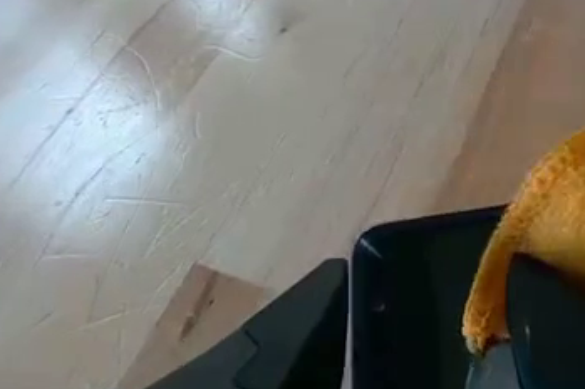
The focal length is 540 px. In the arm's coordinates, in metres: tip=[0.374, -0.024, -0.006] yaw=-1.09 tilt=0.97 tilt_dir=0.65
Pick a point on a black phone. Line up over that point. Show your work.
Black phone: at (413, 337)
Going straight down, the gripper lands at: (428, 297)
Offset right in the image ≈ -0.004 m
Offset up in the image ≈ -0.008 m
Image right, in the arm's axes = (cos(yaw), sin(yaw)) = (cos(-1.09), sin(-1.09)) = (0.462, -0.887)
Image up, in the arm's axes = (-sin(yaw), cos(yaw)) = (0.887, 0.462)
Move = offset right * image right + offset up * image up = -0.004 * (0.462, -0.887) + (-0.008) * (0.887, 0.462) = (-0.009, 0.000) m
New position = tip + move = (0.374, -0.024) + (-0.009, 0.000) = (0.365, -0.024) m
Distance to move = sqrt((-0.009)^2 + 0.000^2) = 0.009 m
Lined up already (within 0.02 m)? 0.009 < 0.02, so yes
